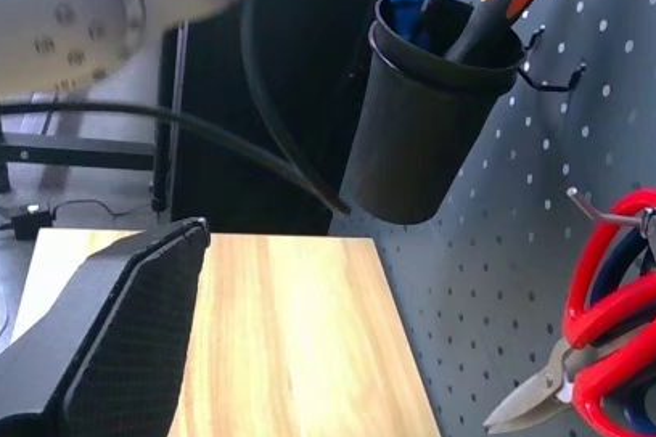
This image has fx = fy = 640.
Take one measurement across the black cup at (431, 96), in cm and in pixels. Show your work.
Physical size ≈ 12.8 cm
Edge pixels: (398, 222), (457, 2)
Size in pixels = sqrt((457 - 398)^2 + (222 - 2)^2) = 228 px
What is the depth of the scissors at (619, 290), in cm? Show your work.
Physical size ≈ 8.7 cm
Edge pixels: (600, 434), (633, 194)
Size in pixels = sqrt((633 - 600)^2 + (434 - 194)^2) = 242 px
Distance = focal length * physical size / size in pixels = 640 * 8.7 / 242 = 23.0 cm
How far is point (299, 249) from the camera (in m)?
0.58
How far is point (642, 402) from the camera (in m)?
0.23
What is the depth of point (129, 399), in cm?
7.4
